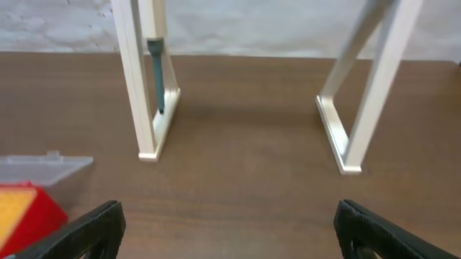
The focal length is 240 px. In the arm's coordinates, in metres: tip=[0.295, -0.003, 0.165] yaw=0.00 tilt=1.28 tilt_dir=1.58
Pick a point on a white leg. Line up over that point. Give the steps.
White leg: pixel (141, 85)
Going straight down, the gripper lands: below the picture
Offset right in the picture ~ -0.107 m
Offset up in the picture ~ 0.181 m
Picture right, in the arm's axes = (cos(yaw), sin(yaw)) = (cos(0.00), sin(0.00)) = (1.000, 0.000)
Picture up, in the arm's axes = (-sin(yaw), cos(yaw)) = (0.000, 1.000)
Move = offset right * picture right + offset up * picture up = -0.107 * (1.000, 0.000) + 0.181 * (0.000, 1.000) = (-0.107, 0.181) m
New position = tip + move = (0.295, -0.003) + (-0.107, 0.181) = (0.188, 0.178) m
Length of the move = sqrt((-0.107)**2 + 0.181**2) = 0.210 m
Lined up before the move (within 0.02 m)? 0.210 >= 0.02, so no
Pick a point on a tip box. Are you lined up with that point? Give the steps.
Tip box: pixel (26, 198)
Going straight down, the gripper lands: below the picture
Offset right in the picture ~ -0.201 m
Offset up in the picture ~ 0.062 m
Picture right, in the arm's axes = (cos(yaw), sin(yaw)) = (cos(0.00), sin(0.00)) = (1.000, 0.000)
Picture up, in the arm's axes = (-sin(yaw), cos(yaw)) = (0.000, 1.000)
Move = offset right * picture right + offset up * picture up = -0.201 * (1.000, 0.000) + 0.062 * (0.000, 1.000) = (-0.201, 0.062) m
New position = tip + move = (0.295, -0.003) + (-0.201, 0.062) = (0.094, 0.059) m
Length of the move = sqrt((-0.201)**2 + 0.062**2) = 0.210 m
Lined up (within 0.02 m)? 0.210 >= 0.02, so no
